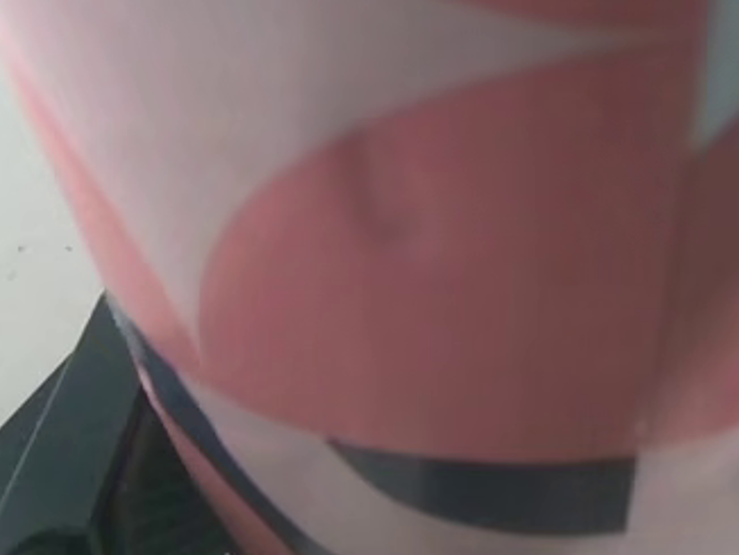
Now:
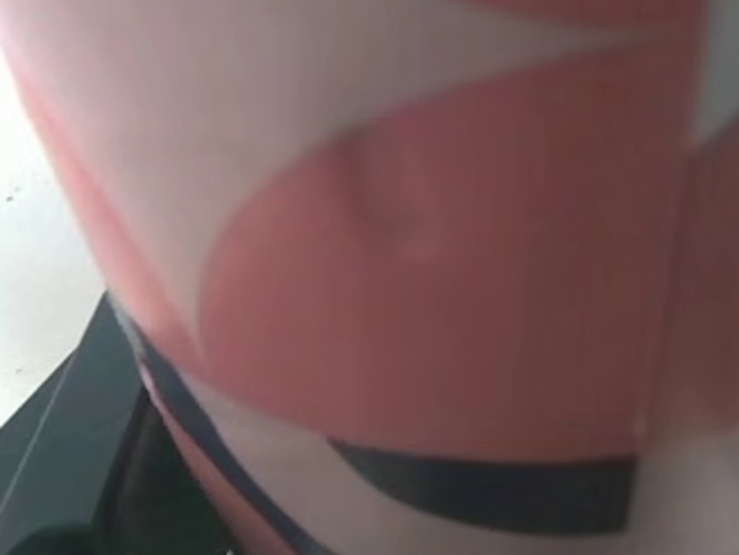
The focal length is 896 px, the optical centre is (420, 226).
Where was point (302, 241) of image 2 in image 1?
moved
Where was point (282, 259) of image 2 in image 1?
moved
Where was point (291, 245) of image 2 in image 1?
moved
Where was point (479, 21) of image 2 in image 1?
moved
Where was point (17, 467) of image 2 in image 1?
on the gripper
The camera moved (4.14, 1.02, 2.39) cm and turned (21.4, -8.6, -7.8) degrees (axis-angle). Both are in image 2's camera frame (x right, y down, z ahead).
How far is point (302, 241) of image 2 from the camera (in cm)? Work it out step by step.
Same point in image 1: it moved, so can't triangulate
Depth by eye ≈ 5.1 cm
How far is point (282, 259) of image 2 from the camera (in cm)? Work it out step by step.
Same point in image 1: it moved, so can't triangulate
Depth by eye ≈ 5.2 cm
